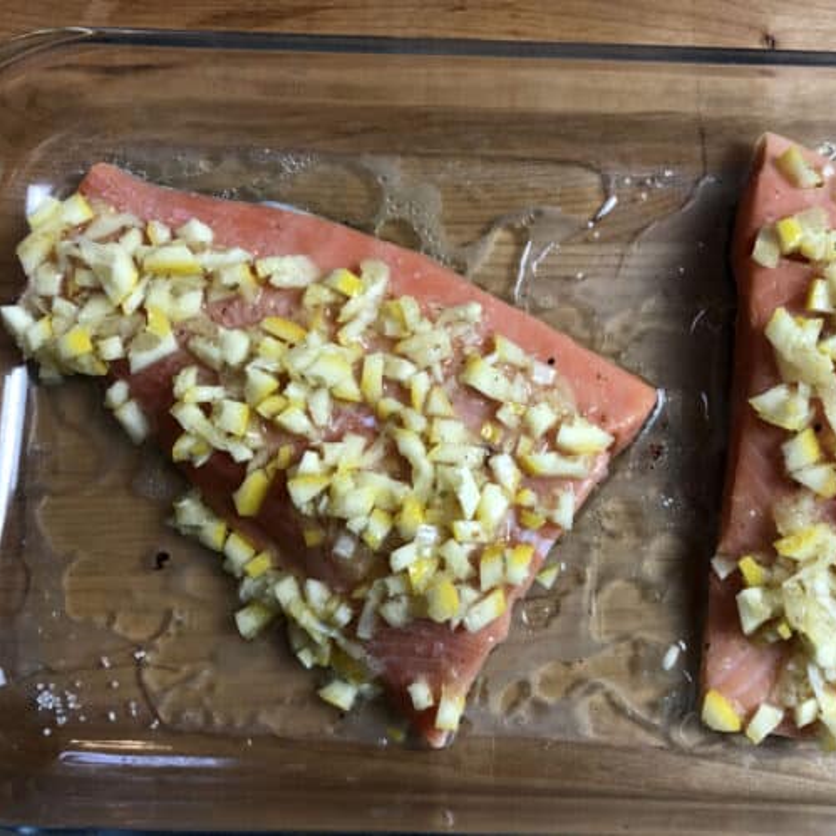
<question>Depth to the triangular salmon piece located at <334, 421>, please. (in cm)</question>
<answer>Roughly 37.1 centimetres.</answer>
<question>Estimate how far from the lens the raw salmon fillet located at <275, 511> is. (in cm)</question>
<answer>Roughly 37.3 centimetres.</answer>
<question>how far away is the surface at <67, 176> from the camera in this shot
(in cm)</question>
<answer>Roughly 40.0 centimetres.</answer>
<question>How far into the scene is the surface at <565, 535>, counting from the camera (cm)?</question>
<answer>Roughly 39.2 centimetres.</answer>
<question>What is the direct line distance between the raw salmon fillet located at <275, 511> and the surface at <67, 176> (cm)?</question>
<answer>Roughly 10.8 centimetres.</answer>
<question>The surface at <49, 143> is how far from the triangular salmon piece located at <334, 421> (cm)?</question>
<answer>Roughly 11.0 centimetres.</answer>
<question>What is the distance between the camera and the surface at <49, 143> (cm)?</question>
<answer>Roughly 39.9 centimetres.</answer>
<question>Find the depth of the surface at <377, 485>. (in cm)</question>
<answer>Roughly 36.4 centimetres.</answer>
